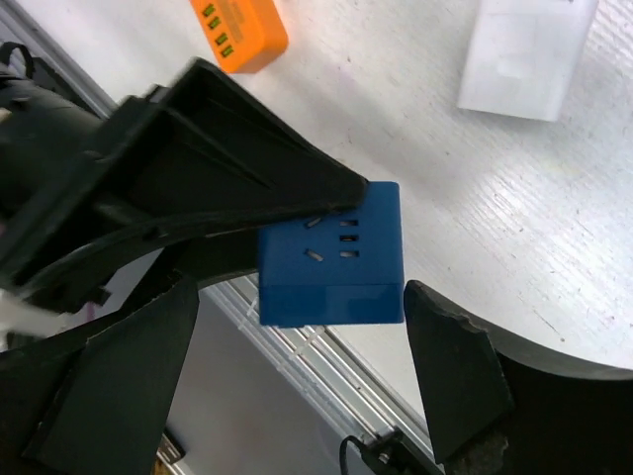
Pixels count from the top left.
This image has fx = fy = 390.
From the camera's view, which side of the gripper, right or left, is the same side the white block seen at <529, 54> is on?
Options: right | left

right

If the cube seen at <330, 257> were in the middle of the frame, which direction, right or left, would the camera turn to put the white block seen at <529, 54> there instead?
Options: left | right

right

